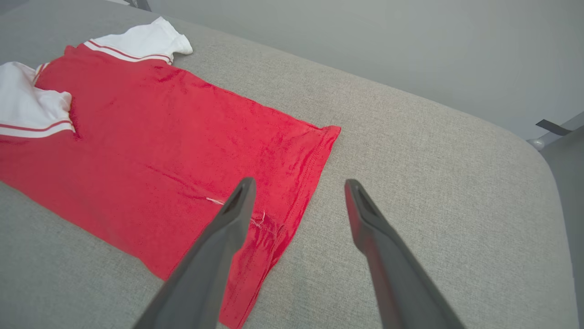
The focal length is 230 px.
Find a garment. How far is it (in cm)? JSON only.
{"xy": [159, 137], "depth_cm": 27.5}
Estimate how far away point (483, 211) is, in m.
0.27
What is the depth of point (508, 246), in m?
0.25
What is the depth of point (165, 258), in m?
0.22
